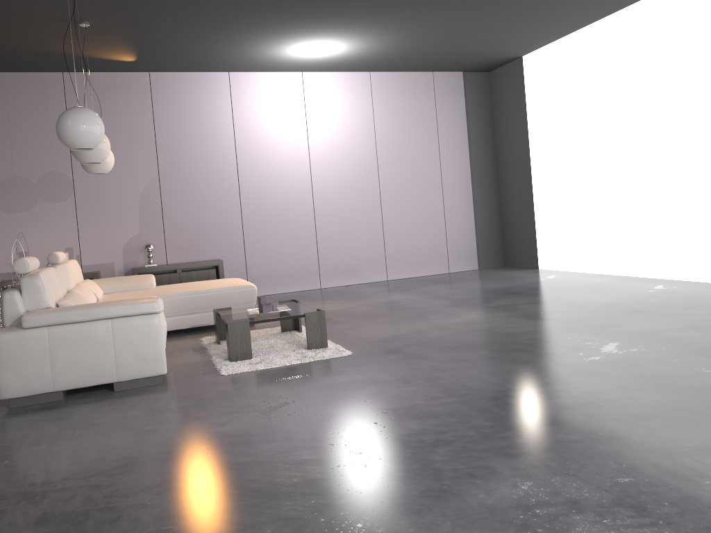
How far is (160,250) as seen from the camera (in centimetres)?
783

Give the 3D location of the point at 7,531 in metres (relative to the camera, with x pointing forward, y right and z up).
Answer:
(2.01, -1.14, -0.97)

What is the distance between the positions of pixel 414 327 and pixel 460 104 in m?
5.16

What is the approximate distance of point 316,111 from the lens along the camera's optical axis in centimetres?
851

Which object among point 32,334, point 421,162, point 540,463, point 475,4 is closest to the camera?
point 540,463

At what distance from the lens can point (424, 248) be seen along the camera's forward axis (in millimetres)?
9050

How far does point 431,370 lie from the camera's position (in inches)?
142

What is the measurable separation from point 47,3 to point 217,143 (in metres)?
2.99

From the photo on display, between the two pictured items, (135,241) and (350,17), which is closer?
(350,17)

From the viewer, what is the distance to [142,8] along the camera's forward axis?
5.61m

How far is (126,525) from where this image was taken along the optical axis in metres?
1.99

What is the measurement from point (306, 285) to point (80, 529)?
6.49 meters

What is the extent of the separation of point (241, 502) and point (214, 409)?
3.81 ft

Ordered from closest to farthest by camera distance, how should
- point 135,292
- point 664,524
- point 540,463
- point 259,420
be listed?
point 664,524 → point 540,463 → point 259,420 → point 135,292

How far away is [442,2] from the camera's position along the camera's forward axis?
6.12 m

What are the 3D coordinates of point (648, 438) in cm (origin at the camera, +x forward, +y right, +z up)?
(233, 111, -77)

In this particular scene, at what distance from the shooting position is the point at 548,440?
240cm

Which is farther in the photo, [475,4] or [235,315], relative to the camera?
[475,4]

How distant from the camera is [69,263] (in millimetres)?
5371

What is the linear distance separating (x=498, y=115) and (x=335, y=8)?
4.07 m

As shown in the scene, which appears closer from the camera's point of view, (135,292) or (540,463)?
(540,463)

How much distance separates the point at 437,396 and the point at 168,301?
10.6 ft

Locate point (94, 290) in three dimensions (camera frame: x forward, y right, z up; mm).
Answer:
(5410, -2293, -478)
